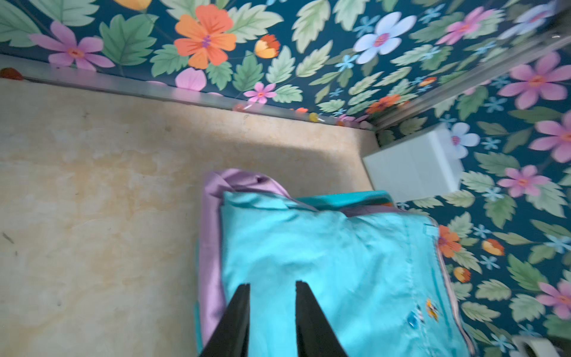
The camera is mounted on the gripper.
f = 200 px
Along the viewing direction, how far away is the turquoise pants at (324, 262)? [centimetres] Tell me briefly.

Somewhere near 19.0 centimetres.

How far off is the spot at pixel (173, 272) from whoever took this picture? [centimetres] Answer in a sentence.

It's roughly 22.2 centimetres from the lens.

The spot at pixel (392, 300) — depth? [centimetres] Tell me briefly.

Close to 23.2 centimetres.

Check: the spot at pixel (305, 314) nearer than 15 centimetres to camera? (yes/no)

yes

Please tell me the depth of the spot at pixel (475, 53) as seen from the camera. [centimetres] Tell me briefly.

Maybe 43.4 centimetres.

If I'm looking through this camera, how far away is the spot at pixel (278, 133)? [centimetres] Tell me briefly.

About 38.2 centimetres from the camera.

Along the viewing direction, how far away is the spot at pixel (114, 20)? [centimetres] Tell me briefly.

Estimated at 20.0 centimetres.

How far does the spot at pixel (89, 290) lie from the point of view of this shot? [centimetres] Tell me briefly.

Roughly 18.1 centimetres.

